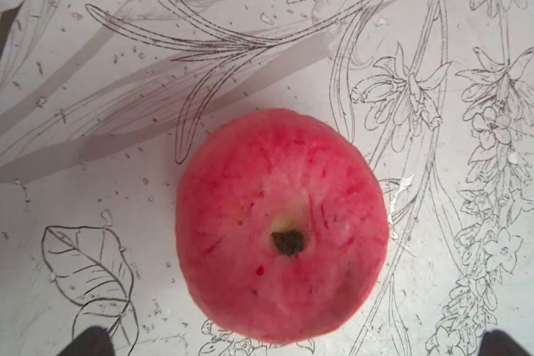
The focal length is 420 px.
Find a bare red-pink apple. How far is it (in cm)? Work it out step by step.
Pixel: (282, 215)
Edge pixels: (177, 251), (383, 199)
Size in pixels = √((383 − 177)² + (251 − 199)²) = 212 px
Physical size ≈ 6.3 cm
Depth = focal length × physical size ÷ size in pixels = 420 × 6.3 ÷ 212 = 12.5 cm
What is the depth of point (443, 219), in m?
0.201
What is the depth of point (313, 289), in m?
0.118
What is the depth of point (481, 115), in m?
0.207
